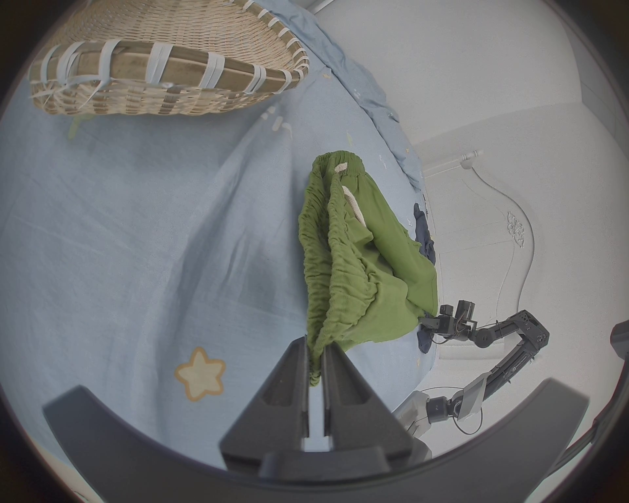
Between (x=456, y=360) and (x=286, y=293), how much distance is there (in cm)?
104.1

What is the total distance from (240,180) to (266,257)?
2.73 inches

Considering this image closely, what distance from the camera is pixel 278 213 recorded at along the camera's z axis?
0.16 m

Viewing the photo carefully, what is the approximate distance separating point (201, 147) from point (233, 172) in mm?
34

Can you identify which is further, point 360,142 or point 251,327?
point 360,142

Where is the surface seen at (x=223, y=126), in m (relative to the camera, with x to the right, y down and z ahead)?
(-0.082, -0.114, 0.122)

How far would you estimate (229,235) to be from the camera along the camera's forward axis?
0.394 feet

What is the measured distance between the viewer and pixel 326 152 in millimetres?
240

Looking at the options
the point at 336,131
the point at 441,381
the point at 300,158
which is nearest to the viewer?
the point at 300,158

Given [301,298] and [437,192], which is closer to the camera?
[301,298]

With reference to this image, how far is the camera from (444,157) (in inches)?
45.15

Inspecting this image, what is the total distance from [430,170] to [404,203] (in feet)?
3.25

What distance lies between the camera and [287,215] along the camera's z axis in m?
0.16

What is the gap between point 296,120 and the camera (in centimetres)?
20.2

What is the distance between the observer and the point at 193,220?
0.10 metres

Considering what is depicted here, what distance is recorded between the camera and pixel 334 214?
115mm

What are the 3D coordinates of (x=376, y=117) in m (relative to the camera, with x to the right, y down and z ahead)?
(0.241, -0.517, 0.526)

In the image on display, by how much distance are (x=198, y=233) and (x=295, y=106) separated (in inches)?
9.31

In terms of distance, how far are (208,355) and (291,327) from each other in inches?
2.87

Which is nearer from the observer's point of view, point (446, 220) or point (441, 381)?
point (441, 381)

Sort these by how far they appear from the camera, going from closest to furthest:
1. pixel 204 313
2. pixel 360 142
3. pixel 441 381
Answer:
pixel 204 313 < pixel 360 142 < pixel 441 381

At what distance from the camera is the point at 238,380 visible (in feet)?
0.33

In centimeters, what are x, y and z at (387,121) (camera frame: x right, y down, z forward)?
(30.5, -54.3, 56.4)
